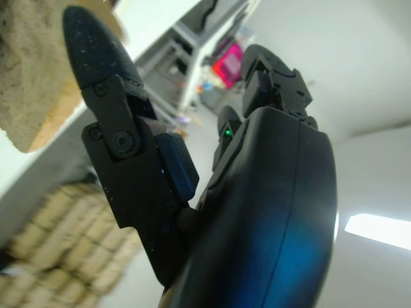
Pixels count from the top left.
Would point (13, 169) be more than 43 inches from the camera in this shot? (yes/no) no
